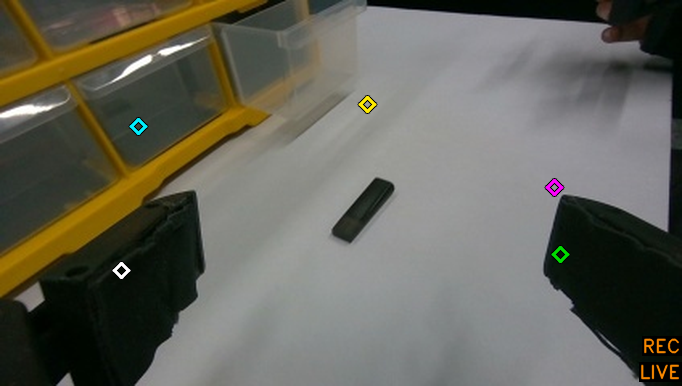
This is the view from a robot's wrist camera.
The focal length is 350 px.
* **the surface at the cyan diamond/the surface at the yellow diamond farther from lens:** The surface at the yellow diamond
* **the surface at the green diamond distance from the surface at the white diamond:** 93 millimetres
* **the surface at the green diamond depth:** 82 millimetres
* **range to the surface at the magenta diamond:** 264 millimetres
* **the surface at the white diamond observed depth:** 61 millimetres
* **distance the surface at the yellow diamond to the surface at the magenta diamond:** 203 millimetres
